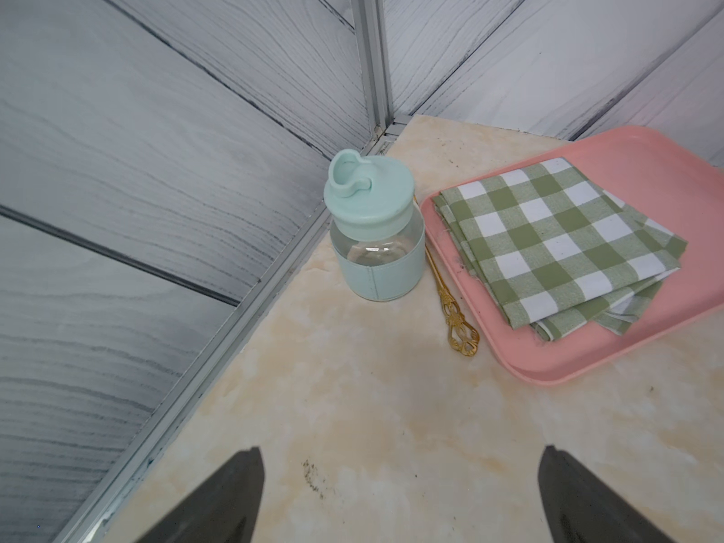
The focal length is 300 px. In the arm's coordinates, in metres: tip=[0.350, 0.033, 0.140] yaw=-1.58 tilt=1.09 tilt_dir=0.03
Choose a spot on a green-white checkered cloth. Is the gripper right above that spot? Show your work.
Green-white checkered cloth: pixel (569, 257)
Spot straight below the gripper: (404, 492)
Error right in the picture: about 0.150 m
Error up in the picture: about 0.164 m
Picture right, in the arm's axes = (cos(yaw), sin(yaw)) = (cos(-1.58), sin(-1.58)) = (-0.009, -1.000)
Picture up, in the arm's axes = (-sin(yaw), cos(yaw)) = (1.000, -0.009)
Move = error right * picture right + error up * picture up = 0.150 * (-0.009, -1.000) + 0.164 * (1.000, -0.009) = (0.163, -0.151) m
Goal = tip + move = (0.350, 0.033) + (0.163, -0.151) = (0.513, -0.118) m
Length of the move = sqrt(0.163^2 + (-0.151)^2) = 0.222 m
Lined up (within 0.02 m)? 0.222 >= 0.02, so no
